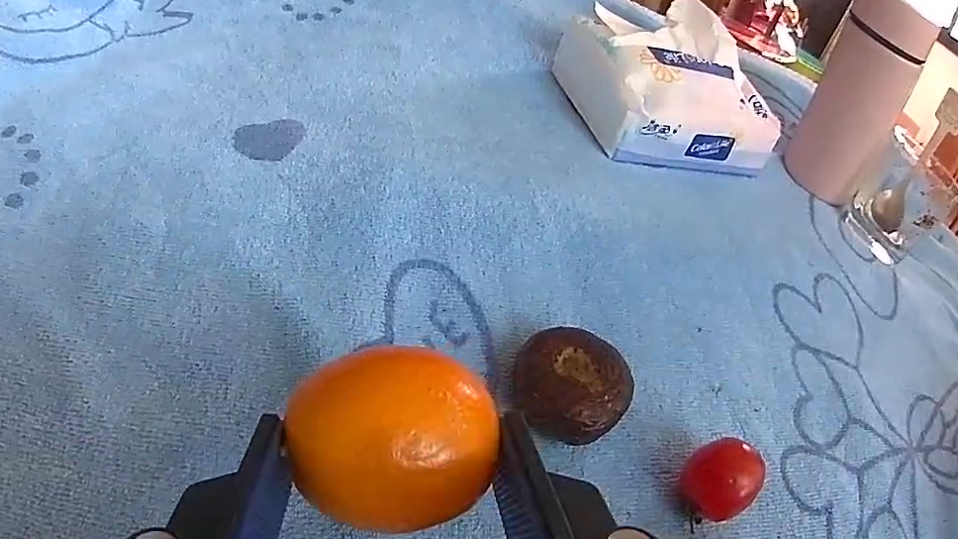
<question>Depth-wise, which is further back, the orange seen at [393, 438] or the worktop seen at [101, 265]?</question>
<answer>The worktop</answer>
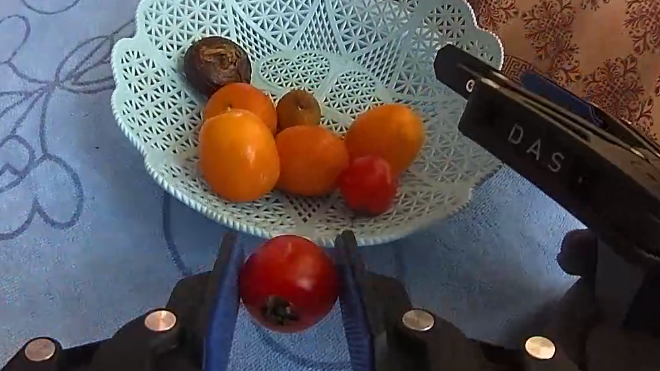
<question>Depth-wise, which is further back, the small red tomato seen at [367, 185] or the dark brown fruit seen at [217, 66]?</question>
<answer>The dark brown fruit</answer>
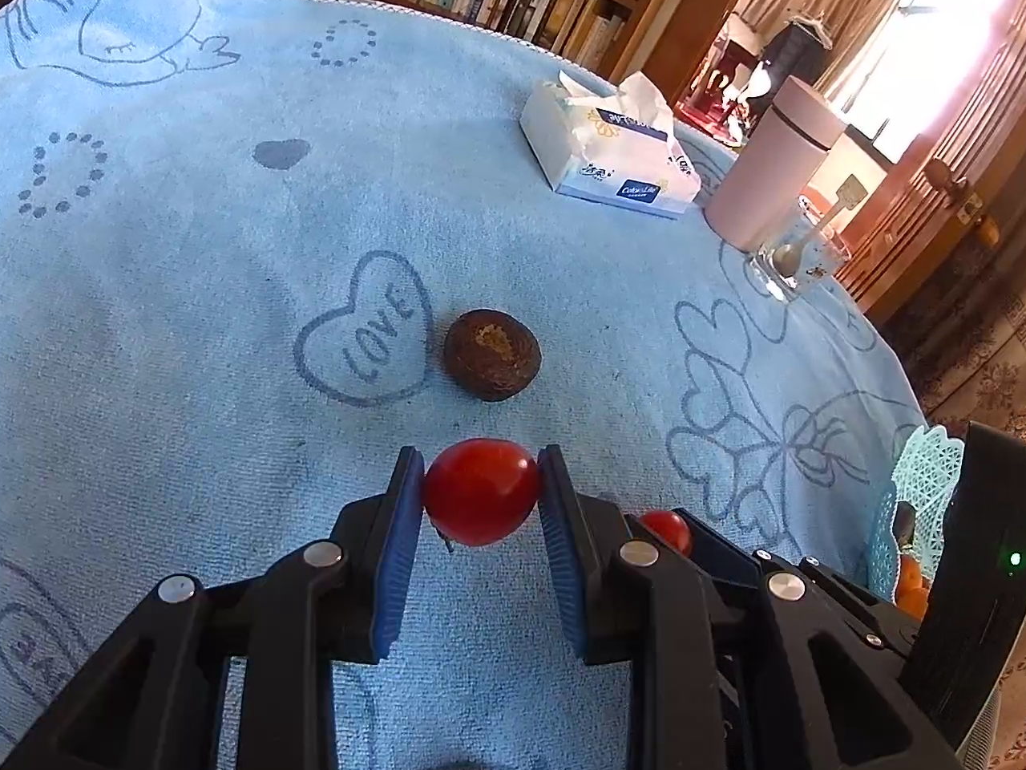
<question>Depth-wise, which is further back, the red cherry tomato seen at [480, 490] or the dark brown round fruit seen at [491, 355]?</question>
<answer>The dark brown round fruit</answer>
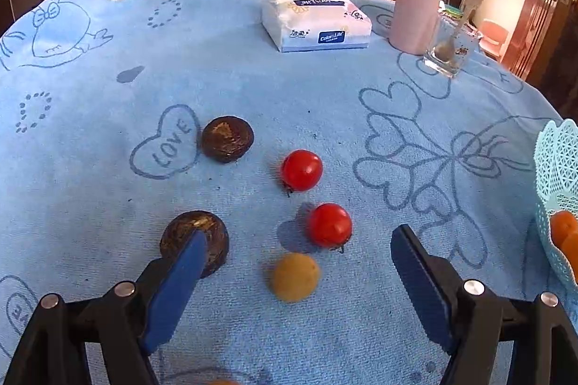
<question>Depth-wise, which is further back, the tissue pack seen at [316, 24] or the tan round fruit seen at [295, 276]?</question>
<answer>The tissue pack</answer>
